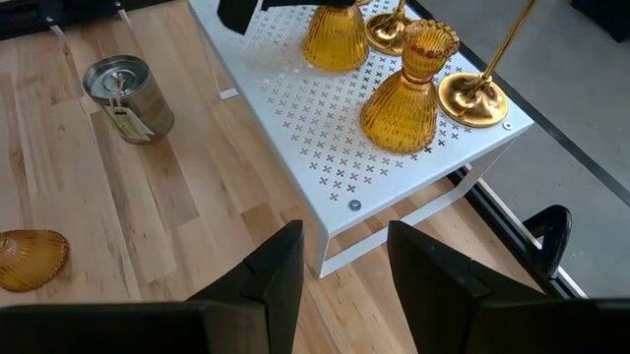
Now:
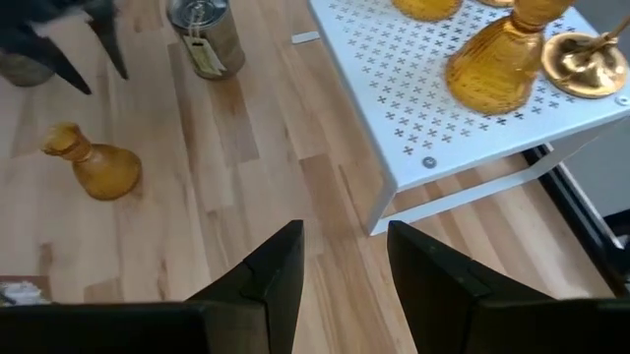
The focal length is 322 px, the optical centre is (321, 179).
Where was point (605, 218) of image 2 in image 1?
[524, 223]
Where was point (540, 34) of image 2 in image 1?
[430, 84]
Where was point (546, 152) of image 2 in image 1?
[466, 172]
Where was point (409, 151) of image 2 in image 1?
[335, 197]
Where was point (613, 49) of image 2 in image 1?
[491, 85]
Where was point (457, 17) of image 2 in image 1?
[363, 67]
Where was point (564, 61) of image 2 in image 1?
[456, 99]
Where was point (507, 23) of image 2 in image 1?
[402, 76]
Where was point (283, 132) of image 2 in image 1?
[220, 187]
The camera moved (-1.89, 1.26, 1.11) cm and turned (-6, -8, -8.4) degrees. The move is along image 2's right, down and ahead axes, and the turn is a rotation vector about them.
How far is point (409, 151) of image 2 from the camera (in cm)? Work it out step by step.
In image 1: (335, 197)
Lens distortion: small
Without the rotation = (335, 197) rotated by (6, 8, 8.4) degrees = (380, 169)
Disparity in x = 380 - 409 = -29 px
Pixels from centre = 380 - 321 = 59 px
Depth = (focal length * move right - pixels from centre * move ahead) / disparity = (322 * (-1.89) - 59 * 1.11) / (-29) = (-608.58 - 65.49) / (-29) = -674.07 / (-29) = 23.2 cm
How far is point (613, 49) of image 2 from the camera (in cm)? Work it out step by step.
In image 1: (491, 85)
Lens distortion: small
Without the rotation = (491, 85) rotated by (6, 8, 8.4) degrees = (578, 69)
Disparity in x = 578 - 613 = -35 px
Pixels from centre = 578 - 321 = 257 px
Depth = (focal length * move right - pixels from centre * move ahead) / disparity = (322 * (-1.89) - 257 * 1.11) / (-35) = (-608.58 - 285.27) / (-35) = -893.85 / (-35) = 25.5 cm
